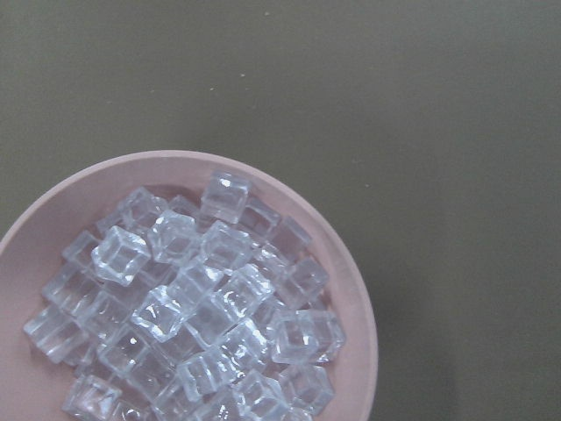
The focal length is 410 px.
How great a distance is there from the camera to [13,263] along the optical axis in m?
0.206

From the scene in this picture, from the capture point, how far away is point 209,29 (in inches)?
11.70

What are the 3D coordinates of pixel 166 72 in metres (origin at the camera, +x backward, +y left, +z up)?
(-0.296, 0.083, 0.102)

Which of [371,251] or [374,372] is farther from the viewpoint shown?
[371,251]

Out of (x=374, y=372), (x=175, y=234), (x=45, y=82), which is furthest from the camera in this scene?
(x=45, y=82)

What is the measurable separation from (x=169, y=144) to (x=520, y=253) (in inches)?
10.59

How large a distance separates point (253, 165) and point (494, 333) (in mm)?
215

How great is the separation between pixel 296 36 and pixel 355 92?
59mm

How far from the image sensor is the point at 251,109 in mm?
297

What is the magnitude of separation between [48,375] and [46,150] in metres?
0.157

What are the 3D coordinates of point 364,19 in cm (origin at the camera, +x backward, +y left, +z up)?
(-30.0, -6.1, 14.2)

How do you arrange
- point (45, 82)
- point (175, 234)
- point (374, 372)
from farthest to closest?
1. point (45, 82)
2. point (175, 234)
3. point (374, 372)

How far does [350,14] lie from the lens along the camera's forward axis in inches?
11.80

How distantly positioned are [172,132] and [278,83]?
0.279 feet

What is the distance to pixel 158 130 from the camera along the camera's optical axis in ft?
0.968

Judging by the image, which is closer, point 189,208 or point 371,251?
point 189,208

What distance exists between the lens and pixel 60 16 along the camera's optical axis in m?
0.295

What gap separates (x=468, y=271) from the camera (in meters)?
0.299

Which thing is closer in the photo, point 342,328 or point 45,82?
point 342,328

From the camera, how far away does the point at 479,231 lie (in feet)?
0.982

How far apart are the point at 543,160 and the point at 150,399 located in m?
0.316

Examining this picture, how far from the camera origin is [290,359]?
0.762 feet

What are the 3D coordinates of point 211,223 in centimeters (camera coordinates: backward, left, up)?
(-23.4, 4.0, -0.6)
